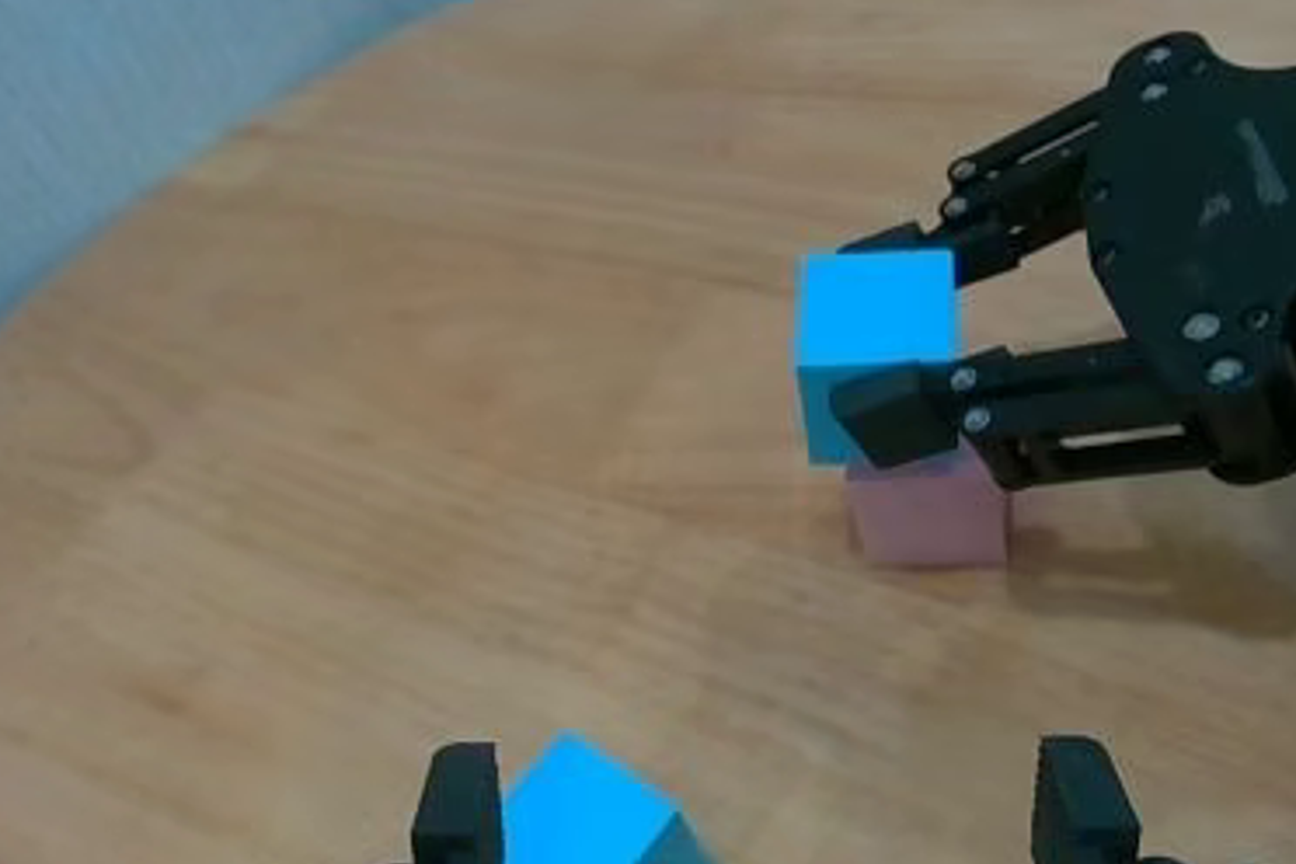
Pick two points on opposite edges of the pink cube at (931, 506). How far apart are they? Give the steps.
Real size ≈ 3.2 cm
Endpoints: (848, 506), (1008, 506)
Apparent size = 1008 − 848 = 160 px
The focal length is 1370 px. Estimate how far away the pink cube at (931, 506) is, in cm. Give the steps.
Depth = focal length × real size ÷ apparent size = 1370 × 3.2 ÷ 160 = 27.4 cm
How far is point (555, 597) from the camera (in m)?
0.319
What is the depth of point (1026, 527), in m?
0.297
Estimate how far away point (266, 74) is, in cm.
51.7
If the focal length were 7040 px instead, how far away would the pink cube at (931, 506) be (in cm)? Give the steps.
Depth = focal length × real size ÷ apparent size = 7040 × 3.2 ÷ 160 = 140.8 cm
